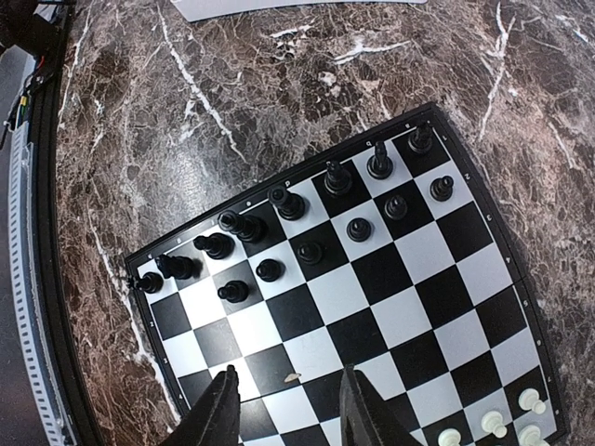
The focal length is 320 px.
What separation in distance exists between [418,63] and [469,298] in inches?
7.46

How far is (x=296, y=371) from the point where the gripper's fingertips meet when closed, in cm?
11.7

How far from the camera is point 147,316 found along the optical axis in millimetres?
235

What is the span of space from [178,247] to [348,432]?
18.9 centimetres

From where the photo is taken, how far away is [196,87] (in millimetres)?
279

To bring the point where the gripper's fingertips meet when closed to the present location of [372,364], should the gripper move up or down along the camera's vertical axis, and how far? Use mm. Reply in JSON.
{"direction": "down", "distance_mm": 40}

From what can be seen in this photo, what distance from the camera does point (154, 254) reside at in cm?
24.2

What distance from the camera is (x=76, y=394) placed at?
26.4 centimetres

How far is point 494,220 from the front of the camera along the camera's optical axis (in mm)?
184

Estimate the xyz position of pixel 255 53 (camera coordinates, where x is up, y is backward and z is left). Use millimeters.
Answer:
(160, -270, 31)

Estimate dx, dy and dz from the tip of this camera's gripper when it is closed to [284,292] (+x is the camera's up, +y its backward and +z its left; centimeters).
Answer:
(0.6, -11.7, 0.3)

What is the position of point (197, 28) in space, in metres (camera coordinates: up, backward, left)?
(0.214, -0.296, 0.100)

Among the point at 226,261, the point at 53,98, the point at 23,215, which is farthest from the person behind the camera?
the point at 53,98

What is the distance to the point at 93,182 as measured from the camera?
295mm

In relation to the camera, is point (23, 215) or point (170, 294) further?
point (23, 215)

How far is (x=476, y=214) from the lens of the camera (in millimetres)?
188

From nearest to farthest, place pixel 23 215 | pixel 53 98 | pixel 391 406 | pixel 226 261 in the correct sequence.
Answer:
pixel 391 406 < pixel 226 261 < pixel 23 215 < pixel 53 98

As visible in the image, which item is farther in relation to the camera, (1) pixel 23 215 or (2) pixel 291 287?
(1) pixel 23 215

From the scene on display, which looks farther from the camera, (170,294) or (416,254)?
(170,294)

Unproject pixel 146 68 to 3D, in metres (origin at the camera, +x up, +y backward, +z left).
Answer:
(0.174, -0.304, 0.159)

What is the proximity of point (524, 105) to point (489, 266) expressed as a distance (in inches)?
5.62

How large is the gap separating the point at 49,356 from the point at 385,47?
1.567 ft

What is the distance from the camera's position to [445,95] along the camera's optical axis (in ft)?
0.722

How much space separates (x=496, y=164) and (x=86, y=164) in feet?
1.297

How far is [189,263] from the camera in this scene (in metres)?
0.230

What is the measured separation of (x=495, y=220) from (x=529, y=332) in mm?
82

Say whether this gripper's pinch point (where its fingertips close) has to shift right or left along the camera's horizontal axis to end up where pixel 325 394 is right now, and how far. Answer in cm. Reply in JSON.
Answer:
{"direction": "right", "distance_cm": 2.5}
